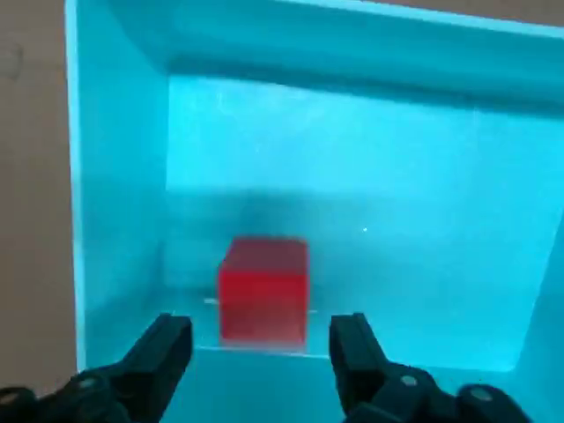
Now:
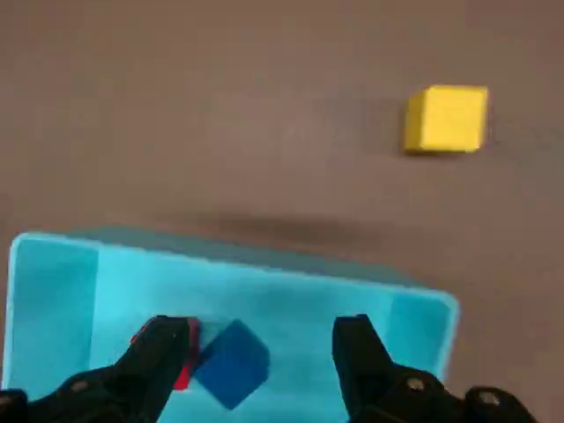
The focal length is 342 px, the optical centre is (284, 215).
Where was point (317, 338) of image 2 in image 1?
[474, 212]
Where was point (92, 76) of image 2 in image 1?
out of view
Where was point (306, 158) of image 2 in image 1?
out of view
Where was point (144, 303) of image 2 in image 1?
[239, 174]
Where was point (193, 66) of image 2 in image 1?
out of view
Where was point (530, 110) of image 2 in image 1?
out of view
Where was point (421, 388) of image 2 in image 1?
on the gripper
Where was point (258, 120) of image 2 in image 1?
out of view
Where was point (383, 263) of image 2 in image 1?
out of view
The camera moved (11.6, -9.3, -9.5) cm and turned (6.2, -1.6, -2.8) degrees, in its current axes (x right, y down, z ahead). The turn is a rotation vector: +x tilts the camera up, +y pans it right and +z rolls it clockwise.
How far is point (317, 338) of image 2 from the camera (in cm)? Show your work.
In image 1: (474, 212)
Lens distortion: small
With the camera's turn undone = (474, 212) rotated by (-6.2, 1.6, 2.8) degrees = (487, 259)
Disparity in x = 487 - 317 = 170 px
Pixels from centre = 487 - 284 = 203 px
Depth = (focal length * move right - pixels from centre * move ahead) / disparity = (342 * 11.6 - 203 * (-9.5)) / 170 = (3967.2 - (-1928.5)) / 170 = 5895.7 / 170 = 34.7 cm
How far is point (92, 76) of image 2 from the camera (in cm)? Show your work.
In image 1: out of view, so can't triangulate
Estimated depth ≈ 31.6 cm
